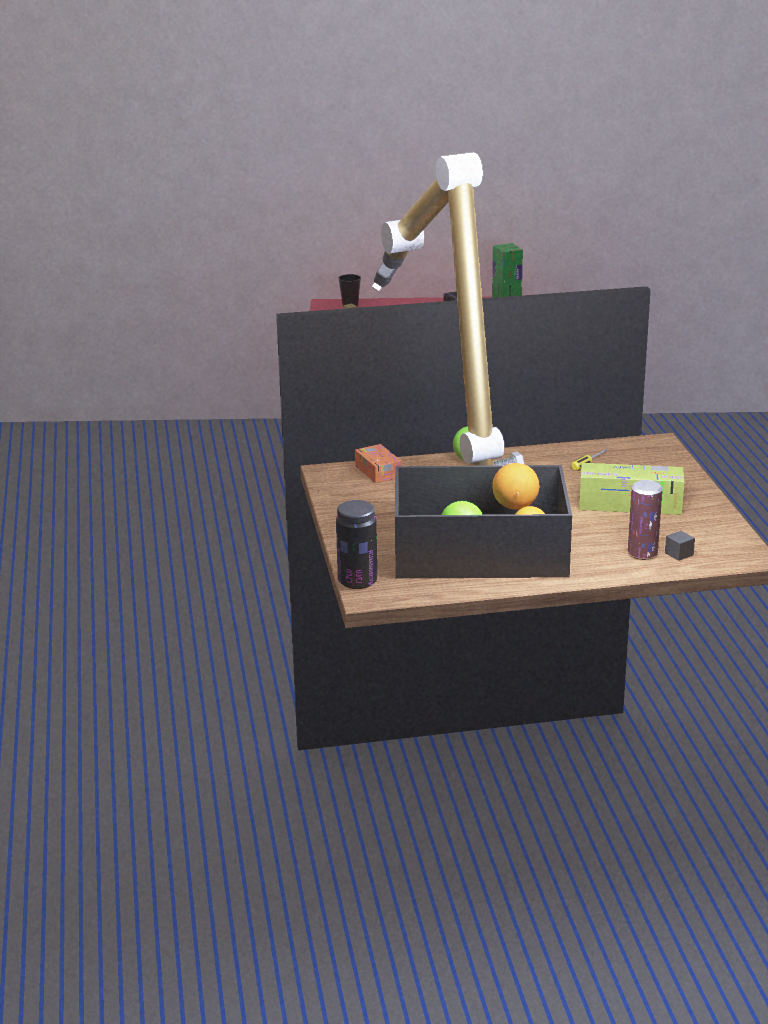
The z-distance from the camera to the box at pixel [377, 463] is 305 cm.
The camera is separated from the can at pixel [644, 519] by 273 cm.
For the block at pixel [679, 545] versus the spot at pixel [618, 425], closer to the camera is the block at pixel [679, 545].
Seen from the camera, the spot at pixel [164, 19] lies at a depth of 485 cm.
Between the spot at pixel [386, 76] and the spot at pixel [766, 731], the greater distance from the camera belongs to the spot at pixel [386, 76].
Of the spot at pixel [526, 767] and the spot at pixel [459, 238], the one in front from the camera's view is the spot at pixel [459, 238].
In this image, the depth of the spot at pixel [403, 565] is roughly 271 cm.
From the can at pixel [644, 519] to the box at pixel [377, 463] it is 58 cm.
